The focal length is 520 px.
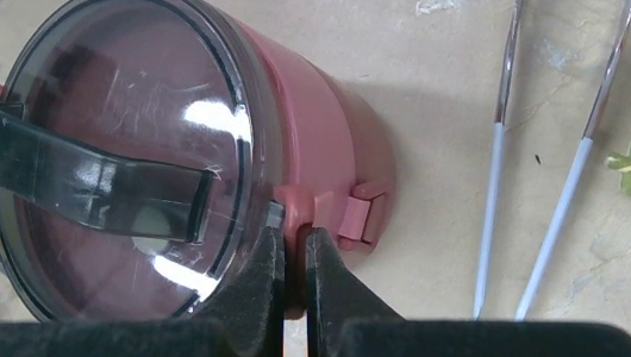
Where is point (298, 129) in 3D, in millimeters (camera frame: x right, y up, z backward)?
(-6, 18, -187)

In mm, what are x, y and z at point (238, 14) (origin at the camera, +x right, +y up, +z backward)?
(-59, 125, -389)

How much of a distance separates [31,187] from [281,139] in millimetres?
94

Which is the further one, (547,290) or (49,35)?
(547,290)

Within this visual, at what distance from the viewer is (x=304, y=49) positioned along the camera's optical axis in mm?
366

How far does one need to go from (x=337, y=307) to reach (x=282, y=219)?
53 millimetres

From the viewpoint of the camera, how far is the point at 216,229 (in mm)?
175

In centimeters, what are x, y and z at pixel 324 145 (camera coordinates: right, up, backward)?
(0.3, 1.3, -20.6)

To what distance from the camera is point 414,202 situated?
13.04 inches

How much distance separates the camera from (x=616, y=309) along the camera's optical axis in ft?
0.935

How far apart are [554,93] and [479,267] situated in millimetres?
110

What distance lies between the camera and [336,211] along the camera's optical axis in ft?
0.712

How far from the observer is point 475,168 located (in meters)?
0.316

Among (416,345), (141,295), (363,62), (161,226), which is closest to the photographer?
(416,345)

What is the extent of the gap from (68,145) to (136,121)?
2.7 centimetres

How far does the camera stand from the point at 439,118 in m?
0.326

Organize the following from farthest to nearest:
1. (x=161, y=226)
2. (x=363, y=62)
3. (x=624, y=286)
(x=363, y=62)
(x=624, y=286)
(x=161, y=226)

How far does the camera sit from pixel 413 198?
33.1 centimetres

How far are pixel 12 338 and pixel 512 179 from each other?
1.005 feet

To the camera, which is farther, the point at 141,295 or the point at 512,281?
the point at 512,281

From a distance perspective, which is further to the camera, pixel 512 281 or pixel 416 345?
pixel 512 281

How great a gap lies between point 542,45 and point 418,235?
0.444 ft

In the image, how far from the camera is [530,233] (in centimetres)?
30.3
